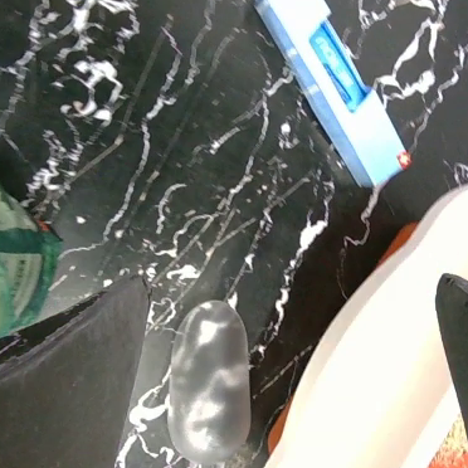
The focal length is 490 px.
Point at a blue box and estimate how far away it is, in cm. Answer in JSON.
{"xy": [291, 6], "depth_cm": 34.1}
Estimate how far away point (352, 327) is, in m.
0.290
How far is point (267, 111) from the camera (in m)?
0.375
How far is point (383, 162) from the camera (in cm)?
37.3
